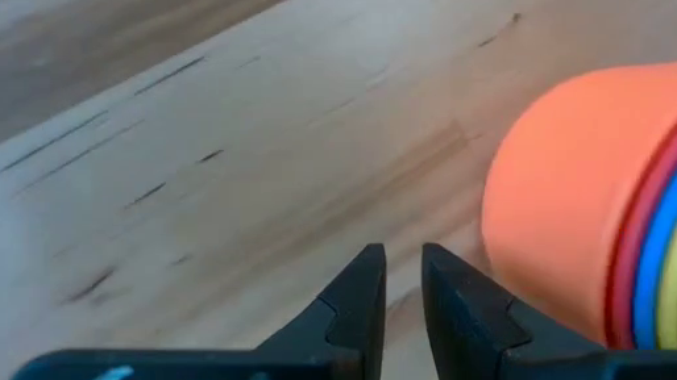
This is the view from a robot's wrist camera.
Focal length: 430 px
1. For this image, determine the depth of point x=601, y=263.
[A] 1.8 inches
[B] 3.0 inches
[B]
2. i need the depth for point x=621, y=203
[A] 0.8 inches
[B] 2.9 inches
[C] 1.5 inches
[B]
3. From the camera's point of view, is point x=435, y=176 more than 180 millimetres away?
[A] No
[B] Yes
[A]
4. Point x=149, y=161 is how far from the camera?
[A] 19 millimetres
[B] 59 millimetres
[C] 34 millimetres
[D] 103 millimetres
[D]
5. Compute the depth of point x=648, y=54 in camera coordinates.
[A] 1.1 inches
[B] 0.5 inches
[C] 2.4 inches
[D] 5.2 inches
[D]
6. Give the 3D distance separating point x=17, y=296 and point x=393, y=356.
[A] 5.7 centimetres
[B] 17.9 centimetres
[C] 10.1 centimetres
[C]
